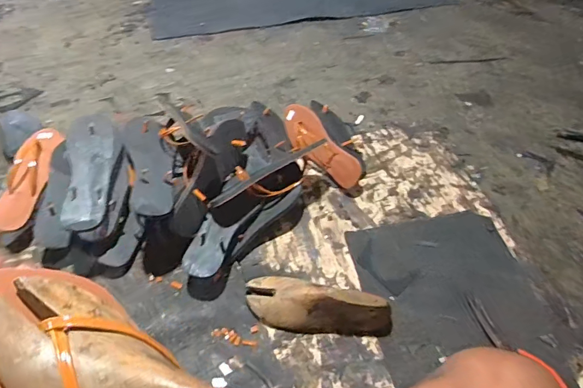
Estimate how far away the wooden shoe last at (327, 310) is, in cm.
68.2
